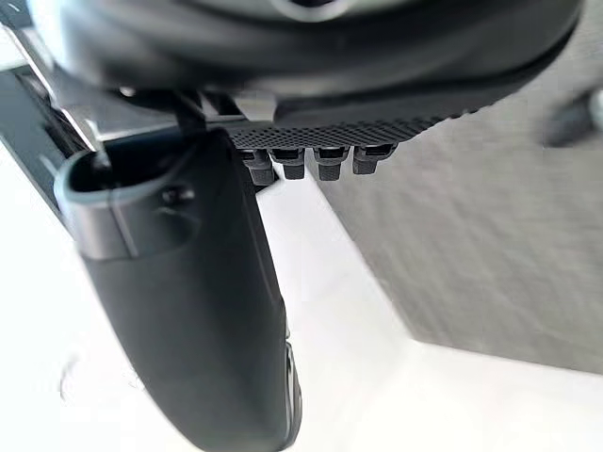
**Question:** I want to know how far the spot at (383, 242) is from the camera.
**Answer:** 1.006m

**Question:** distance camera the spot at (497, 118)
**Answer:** 0.569m

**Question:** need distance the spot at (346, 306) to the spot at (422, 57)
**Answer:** 0.940m

